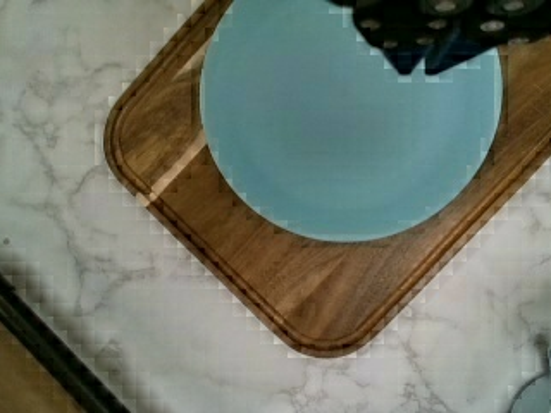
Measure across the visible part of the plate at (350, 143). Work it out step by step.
Actual size ≈ 24.6 cm
Edge pixels: (200, 84), (478, 167)
Size in pixels = √((478 − 200)² + (167 − 84)²) = 290 px
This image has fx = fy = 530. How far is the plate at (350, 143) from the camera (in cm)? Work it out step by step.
Depth = focal length × actual size ÷ size in pixels = 530 × 24.6 ÷ 290 = 45.0 cm
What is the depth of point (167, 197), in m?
0.488
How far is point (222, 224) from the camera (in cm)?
47.9
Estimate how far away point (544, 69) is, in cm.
45.1
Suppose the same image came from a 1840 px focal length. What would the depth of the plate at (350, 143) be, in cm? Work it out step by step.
Depth = focal length × actual size ÷ size in pixels = 1840 × 24.6 ÷ 290 = 156.1 cm
